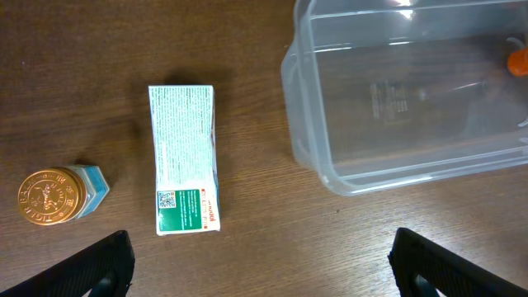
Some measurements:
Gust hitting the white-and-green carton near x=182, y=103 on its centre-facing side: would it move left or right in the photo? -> Left.
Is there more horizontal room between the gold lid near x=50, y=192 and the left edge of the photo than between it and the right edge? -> No.
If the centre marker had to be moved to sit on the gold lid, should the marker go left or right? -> Left.
